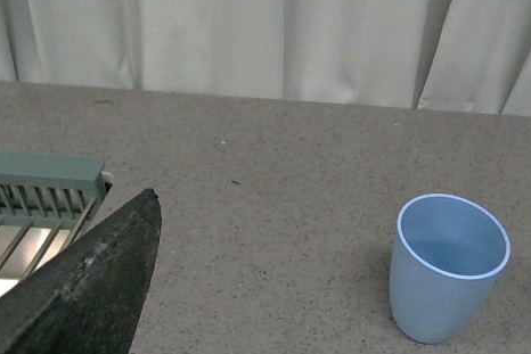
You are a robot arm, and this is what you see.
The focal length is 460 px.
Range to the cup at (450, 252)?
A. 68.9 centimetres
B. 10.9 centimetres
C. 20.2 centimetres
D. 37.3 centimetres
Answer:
D
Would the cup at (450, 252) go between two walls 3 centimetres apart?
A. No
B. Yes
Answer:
A
